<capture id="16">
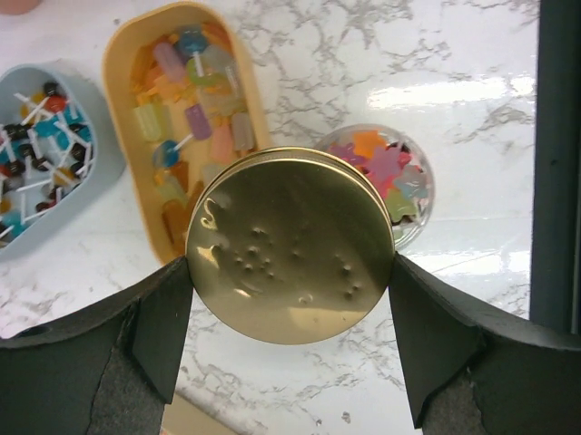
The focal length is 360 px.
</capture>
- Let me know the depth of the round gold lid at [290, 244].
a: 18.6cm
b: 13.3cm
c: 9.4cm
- b
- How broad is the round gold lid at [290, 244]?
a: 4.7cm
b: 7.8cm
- b
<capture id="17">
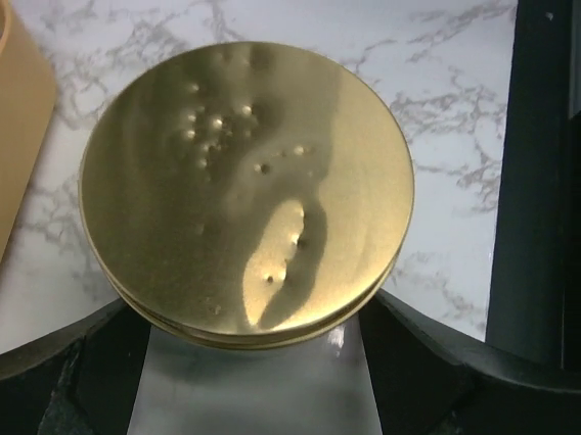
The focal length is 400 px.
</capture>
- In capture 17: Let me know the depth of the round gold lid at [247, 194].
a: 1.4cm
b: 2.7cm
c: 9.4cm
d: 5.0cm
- c
